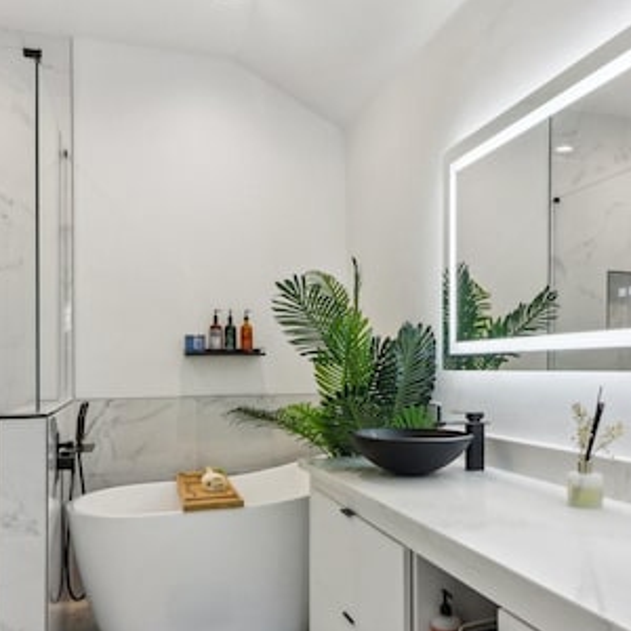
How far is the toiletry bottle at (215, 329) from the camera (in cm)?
325.0
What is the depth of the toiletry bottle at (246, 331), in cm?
328.5
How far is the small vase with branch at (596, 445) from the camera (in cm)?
153.9
